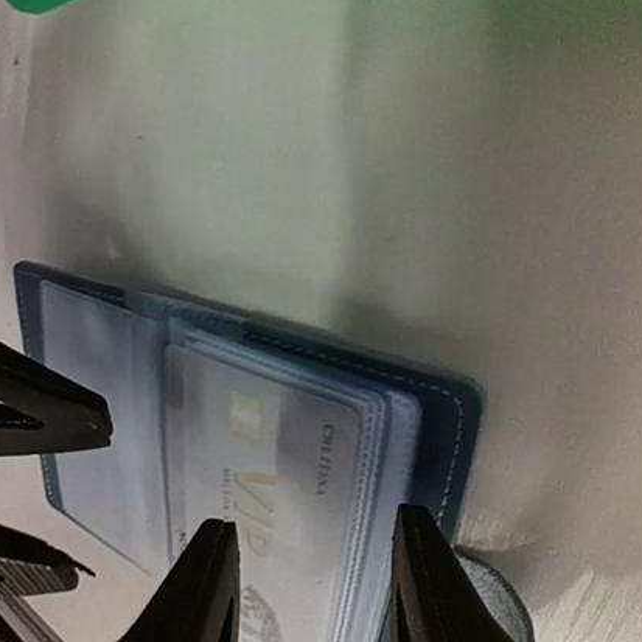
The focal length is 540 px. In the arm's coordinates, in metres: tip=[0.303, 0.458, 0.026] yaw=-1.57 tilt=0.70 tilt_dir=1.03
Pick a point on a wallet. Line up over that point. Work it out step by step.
Wallet: pixel (269, 425)
Going straight down, the gripper lands at: (345, 505)
Error right in the picture ≈ -0.019 m
Error up in the picture ≈ 0.015 m
Picture right, in the arm's axes = (cos(yaw), sin(yaw)) = (cos(-1.57), sin(-1.57)) = (0.001, -1.000)
Picture up, in the arm's axes = (-sin(yaw), cos(yaw)) = (1.000, 0.001)
Move = error right * picture right + error up * picture up = -0.019 * (0.001, -1.000) + 0.015 * (1.000, 0.001) = (0.015, 0.019) m
New position = tip + move = (0.303, 0.458) + (0.015, 0.019) = (0.318, 0.477) m
Length of the move = sqrt(0.015^2 + 0.019^2) = 0.024 m
Lined up before moving (within 0.02 m)? 0.024 >= 0.02, so no
